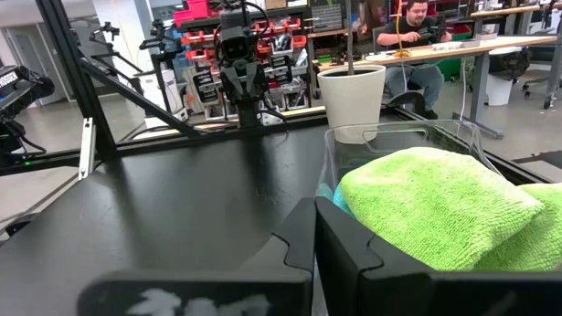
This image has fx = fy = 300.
Question: Estimate how far from the lens pixel <190, 40> is.
Answer: Roughly 7.1 feet.

Question: Can you estimate how far pixel <98, 234> is from the person @ <415, 30>?
Answer: Roughly 9.5 feet.

Question: How far would I have to move to get from pixel <525, 146> to pixel <99, 231> in a straight line?
Answer: Roughly 8.9 feet.

